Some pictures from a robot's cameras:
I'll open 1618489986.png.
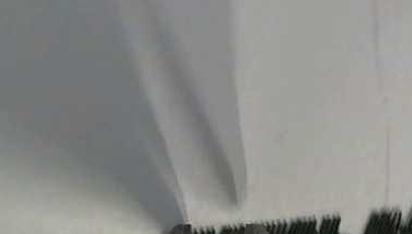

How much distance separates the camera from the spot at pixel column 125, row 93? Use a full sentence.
Looking through the camera, the spot at pixel column 125, row 93 is about 0.122 m away.
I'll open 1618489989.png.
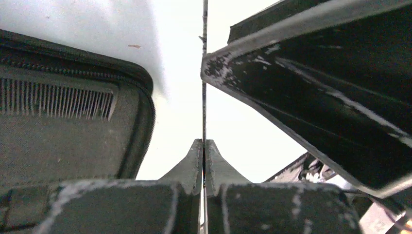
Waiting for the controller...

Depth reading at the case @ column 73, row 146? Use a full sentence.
The depth at the case @ column 73, row 146 is 0.132 m.
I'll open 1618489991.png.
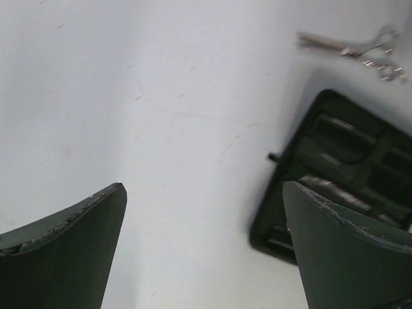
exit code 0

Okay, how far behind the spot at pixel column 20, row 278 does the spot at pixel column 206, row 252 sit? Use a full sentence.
The spot at pixel column 206, row 252 is farther from the camera than the spot at pixel column 20, row 278 by 0.268 m.
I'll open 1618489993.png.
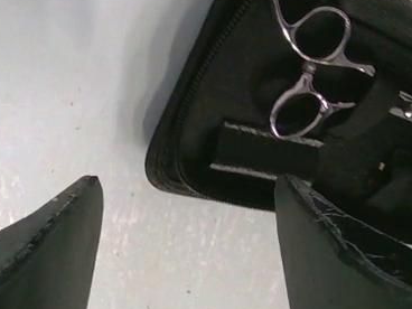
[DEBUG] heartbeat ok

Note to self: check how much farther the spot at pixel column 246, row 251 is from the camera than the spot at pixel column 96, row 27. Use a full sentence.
How much farther the spot at pixel column 246, row 251 is than the spot at pixel column 96, row 27 from the camera: 0.099 m.
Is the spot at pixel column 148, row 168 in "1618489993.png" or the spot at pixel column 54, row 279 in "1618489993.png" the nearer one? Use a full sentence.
Between the spot at pixel column 148, row 168 in "1618489993.png" and the spot at pixel column 54, row 279 in "1618489993.png", the lens is nearest to the spot at pixel column 54, row 279 in "1618489993.png".
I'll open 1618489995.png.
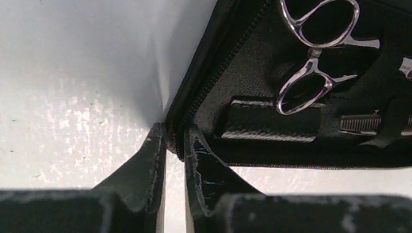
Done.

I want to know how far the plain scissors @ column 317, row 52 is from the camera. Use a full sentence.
The camera is separated from the plain scissors @ column 317, row 52 by 0.136 m.
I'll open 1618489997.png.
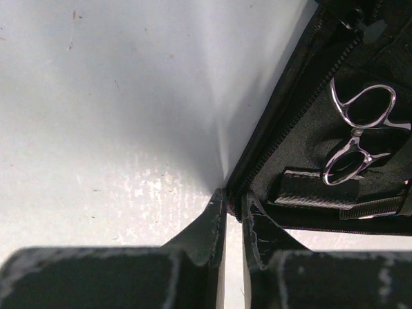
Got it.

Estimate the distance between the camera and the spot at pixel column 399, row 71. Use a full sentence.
Judging by eye, the spot at pixel column 399, row 71 is 0.118 m from the camera.
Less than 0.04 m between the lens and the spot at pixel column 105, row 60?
No
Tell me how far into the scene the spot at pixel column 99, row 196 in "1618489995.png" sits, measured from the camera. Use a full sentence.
In camera coordinates, the spot at pixel column 99, row 196 in "1618489995.png" has a depth of 0.034 m.
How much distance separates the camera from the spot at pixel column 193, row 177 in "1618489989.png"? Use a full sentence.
The camera sees the spot at pixel column 193, row 177 in "1618489989.png" at a depth of 0.079 m.
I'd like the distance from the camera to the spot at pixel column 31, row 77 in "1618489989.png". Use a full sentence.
The camera sees the spot at pixel column 31, row 77 in "1618489989.png" at a depth of 0.101 m.
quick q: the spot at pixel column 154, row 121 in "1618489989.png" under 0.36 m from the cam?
Yes
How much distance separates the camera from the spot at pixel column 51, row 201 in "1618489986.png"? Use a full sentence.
The spot at pixel column 51, row 201 in "1618489986.png" is at a depth of 0.129 m.
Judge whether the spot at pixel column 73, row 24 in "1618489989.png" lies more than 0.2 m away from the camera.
No
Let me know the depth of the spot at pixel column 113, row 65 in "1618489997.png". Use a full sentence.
From the lens, the spot at pixel column 113, row 65 in "1618489997.png" is about 0.103 m away.
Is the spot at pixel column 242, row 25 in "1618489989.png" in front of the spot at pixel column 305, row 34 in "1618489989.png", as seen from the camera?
No
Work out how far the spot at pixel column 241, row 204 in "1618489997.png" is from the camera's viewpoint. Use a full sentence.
The spot at pixel column 241, row 204 in "1618489997.png" sits 0.126 m from the camera.
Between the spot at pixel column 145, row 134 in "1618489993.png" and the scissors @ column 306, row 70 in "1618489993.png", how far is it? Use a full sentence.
The scissors @ column 306, row 70 in "1618489993.png" and the spot at pixel column 145, row 134 in "1618489993.png" sit about 0.068 m from each other.
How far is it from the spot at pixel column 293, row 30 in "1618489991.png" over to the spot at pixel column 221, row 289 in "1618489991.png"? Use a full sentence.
Between the spot at pixel column 293, row 30 in "1618489991.png" and the spot at pixel column 221, row 289 in "1618489991.png", the distance is 0.332 m.
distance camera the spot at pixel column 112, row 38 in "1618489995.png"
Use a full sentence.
Looking through the camera, the spot at pixel column 112, row 38 in "1618489995.png" is about 0.115 m away.
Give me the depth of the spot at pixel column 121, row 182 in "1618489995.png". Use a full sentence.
The distance between the lens and the spot at pixel column 121, row 182 in "1618489995.png" is 0.084 m.
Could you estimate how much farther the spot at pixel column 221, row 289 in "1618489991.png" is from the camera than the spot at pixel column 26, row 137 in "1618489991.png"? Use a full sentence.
Measured from the camera, the spot at pixel column 221, row 289 in "1618489991.png" sits behind the spot at pixel column 26, row 137 in "1618489991.png" by 0.054 m.
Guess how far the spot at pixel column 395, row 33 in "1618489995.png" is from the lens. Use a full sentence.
The spot at pixel column 395, row 33 in "1618489995.png" appears at a camera distance of 0.147 m.
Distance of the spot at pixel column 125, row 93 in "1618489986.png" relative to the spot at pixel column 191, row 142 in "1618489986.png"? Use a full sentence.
distance from the spot at pixel column 191, row 142 in "1618489986.png" to the spot at pixel column 125, row 93 in "1618489986.png" is roughly 0.024 m
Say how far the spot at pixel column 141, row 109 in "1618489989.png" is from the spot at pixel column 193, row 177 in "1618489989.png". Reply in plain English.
Straight-line distance, the spot at pixel column 141, row 109 in "1618489989.png" to the spot at pixel column 193, row 177 in "1618489989.png": 0.079 m.
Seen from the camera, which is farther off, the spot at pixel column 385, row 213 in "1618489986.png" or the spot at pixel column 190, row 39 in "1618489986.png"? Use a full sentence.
Looking at the spot at pixel column 385, row 213 in "1618489986.png" and the spot at pixel column 190, row 39 in "1618489986.png", the one further back is the spot at pixel column 385, row 213 in "1618489986.png".
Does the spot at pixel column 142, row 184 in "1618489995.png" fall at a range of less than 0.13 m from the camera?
Yes
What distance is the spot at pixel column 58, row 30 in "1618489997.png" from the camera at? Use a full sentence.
The spot at pixel column 58, row 30 in "1618489997.png" appears at a camera distance of 0.093 m.
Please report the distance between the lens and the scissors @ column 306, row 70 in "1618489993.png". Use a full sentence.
The scissors @ column 306, row 70 in "1618489993.png" appears at a camera distance of 0.188 m.
